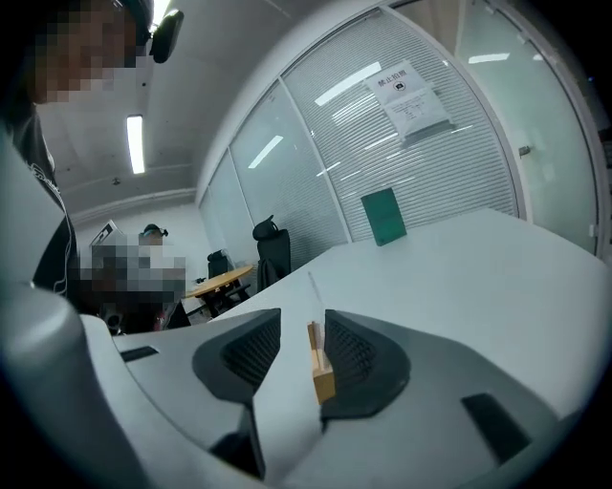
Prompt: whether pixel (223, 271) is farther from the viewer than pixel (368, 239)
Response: yes

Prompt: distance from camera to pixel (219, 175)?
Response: 2.04m

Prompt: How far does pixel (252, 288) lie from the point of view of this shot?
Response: 2.25m

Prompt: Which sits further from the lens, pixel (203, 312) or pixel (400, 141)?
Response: pixel (203, 312)

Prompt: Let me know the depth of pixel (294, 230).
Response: 1.35m

